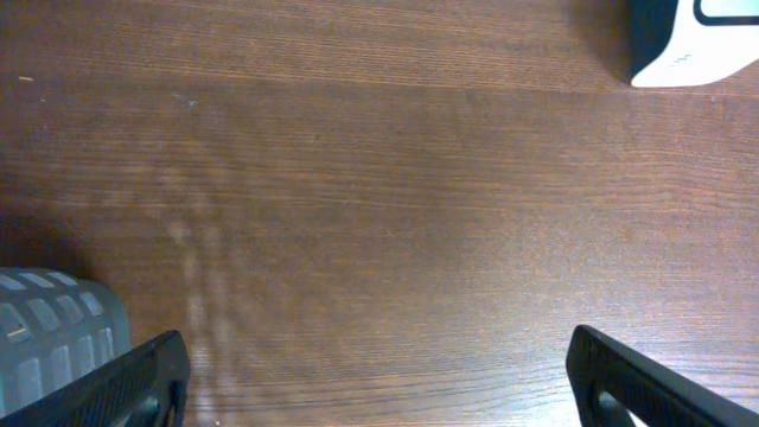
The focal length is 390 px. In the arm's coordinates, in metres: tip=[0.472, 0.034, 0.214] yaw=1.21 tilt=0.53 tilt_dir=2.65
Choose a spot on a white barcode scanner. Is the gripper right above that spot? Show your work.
White barcode scanner: pixel (694, 34)
Going straight down, the gripper lands at: (358, 275)
Error right in the picture ~ 0.248 m
Error up in the picture ~ 0.183 m
Picture right, in the arm's axes = (cos(yaw), sin(yaw)) = (cos(1.21), sin(1.21)) = (0.353, 0.936)
Picture up, in the arm's axes = (-sin(yaw), cos(yaw)) = (-0.936, 0.353)
Move = error right * picture right + error up * picture up = 0.248 * (0.353, 0.936) + 0.183 * (-0.936, 0.353) = (-0.084, 0.297) m
Target = tip + move = (0.472, 0.034) + (-0.084, 0.297) = (0.388, 0.331) m
Distance to move = sqrt((-0.084)**2 + 0.297**2) = 0.309 m
Lined up (within 0.02 m)? 0.309 >= 0.02, so no
